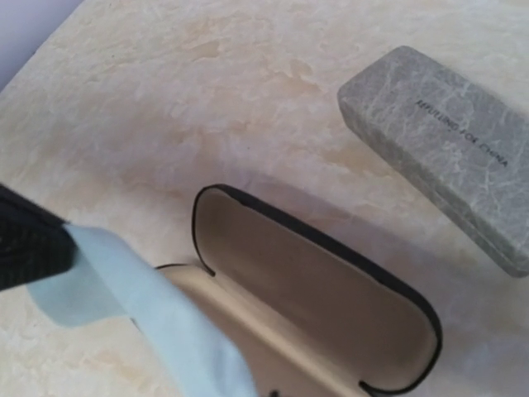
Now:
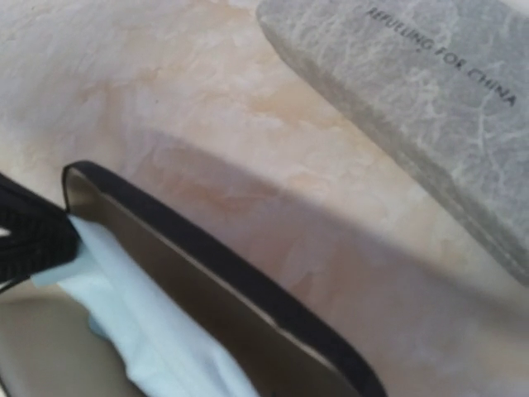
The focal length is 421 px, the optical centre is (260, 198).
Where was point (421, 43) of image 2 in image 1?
[451, 126]
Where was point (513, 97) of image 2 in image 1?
[506, 161]
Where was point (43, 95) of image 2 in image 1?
[137, 132]
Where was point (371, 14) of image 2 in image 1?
[418, 104]
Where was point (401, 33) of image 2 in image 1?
[438, 118]
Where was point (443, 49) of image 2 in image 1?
[464, 130]
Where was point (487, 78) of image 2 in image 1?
[490, 149]
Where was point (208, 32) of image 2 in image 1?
[287, 99]
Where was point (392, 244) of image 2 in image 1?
[428, 251]
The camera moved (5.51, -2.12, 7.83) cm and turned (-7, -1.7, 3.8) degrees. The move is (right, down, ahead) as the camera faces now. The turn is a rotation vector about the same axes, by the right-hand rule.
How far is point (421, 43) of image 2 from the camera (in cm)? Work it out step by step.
Match in image 1: (451, 126)
Lens distortion: too large to triangulate
Estimated depth: about 13.8 cm
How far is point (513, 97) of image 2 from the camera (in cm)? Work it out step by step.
Match in image 1: (506, 161)
Lens distortion: too large to triangulate
Estimated depth: about 11.7 cm
